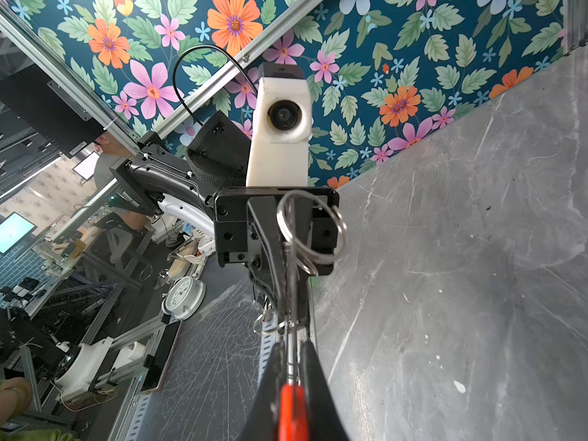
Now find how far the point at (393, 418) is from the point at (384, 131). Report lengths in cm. 61 centimetres
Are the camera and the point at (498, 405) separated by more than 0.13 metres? yes
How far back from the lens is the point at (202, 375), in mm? 555 millimetres
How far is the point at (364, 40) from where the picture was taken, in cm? 56 centimetres
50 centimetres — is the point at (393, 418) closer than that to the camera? yes
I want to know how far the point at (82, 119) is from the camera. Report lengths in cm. 71 centimetres
